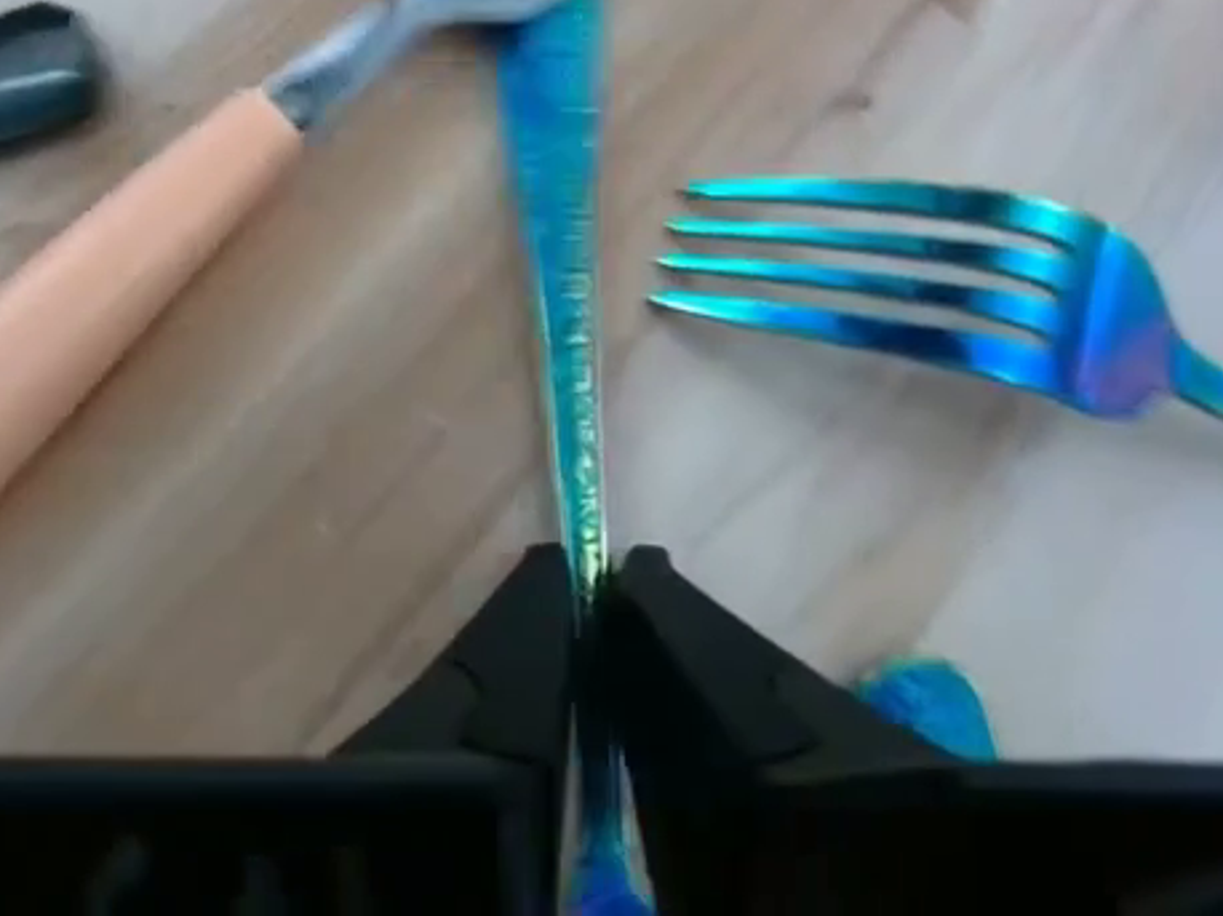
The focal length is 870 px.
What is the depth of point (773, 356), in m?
0.109
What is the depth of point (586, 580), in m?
0.099
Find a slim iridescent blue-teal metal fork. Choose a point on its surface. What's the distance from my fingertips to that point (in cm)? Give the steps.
Where the fingertips would meet: pixel (590, 586), depth ≈ 10.9 cm
Slim iridescent blue-teal metal fork: pixel (1098, 353), depth ≈ 9.8 cm
Forward = object depth - fingertip depth = 9.8 - 10.9 = -1.1 cm
Right of the fingertips ≈ 5.7 cm
Down from the fingertips ≈ -2.8 cm
Distance = √(forward² + right² + down²) = √((-1.1)² + 5.7² + (-2.8)²) = 6.4 cm
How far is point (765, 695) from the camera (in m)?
0.068
